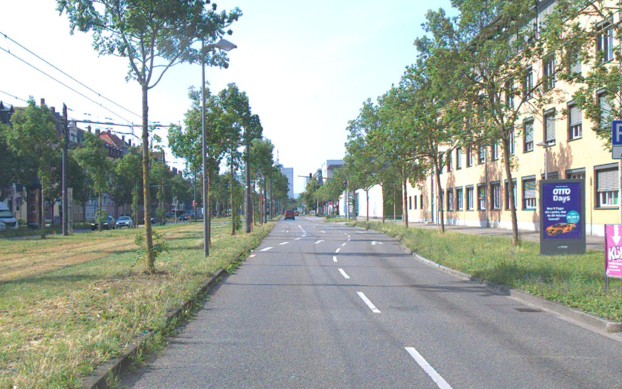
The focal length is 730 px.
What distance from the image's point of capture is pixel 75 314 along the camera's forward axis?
10122 mm

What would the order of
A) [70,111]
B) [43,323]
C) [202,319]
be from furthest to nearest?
[70,111] → [202,319] → [43,323]

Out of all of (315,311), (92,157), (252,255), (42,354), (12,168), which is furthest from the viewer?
(12,168)

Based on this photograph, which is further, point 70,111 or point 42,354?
point 70,111

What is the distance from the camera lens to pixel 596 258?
20.9 meters

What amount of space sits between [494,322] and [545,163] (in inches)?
1371

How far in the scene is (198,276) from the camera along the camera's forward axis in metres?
15.3

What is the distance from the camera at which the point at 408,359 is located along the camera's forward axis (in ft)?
25.8

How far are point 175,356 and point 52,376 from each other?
1932mm

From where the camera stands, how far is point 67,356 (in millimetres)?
6738

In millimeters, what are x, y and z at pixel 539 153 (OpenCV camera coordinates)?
(13939, -2361, 44515)

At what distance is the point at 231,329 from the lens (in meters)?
9.77

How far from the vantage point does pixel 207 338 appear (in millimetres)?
8983

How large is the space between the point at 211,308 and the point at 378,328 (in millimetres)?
3116

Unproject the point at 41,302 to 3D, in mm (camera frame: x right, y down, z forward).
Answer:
(-4348, 1652, 11641)

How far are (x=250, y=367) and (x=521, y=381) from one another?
2.63 m

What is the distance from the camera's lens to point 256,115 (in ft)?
137

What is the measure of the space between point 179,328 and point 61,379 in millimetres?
3644

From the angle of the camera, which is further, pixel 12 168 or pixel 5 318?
pixel 12 168

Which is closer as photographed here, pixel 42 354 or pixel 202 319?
pixel 42 354

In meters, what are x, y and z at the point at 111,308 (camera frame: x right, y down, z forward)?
(-2.93, 1.59, 10.59)

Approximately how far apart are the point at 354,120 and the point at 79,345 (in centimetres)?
4739

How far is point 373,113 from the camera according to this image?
57146 millimetres
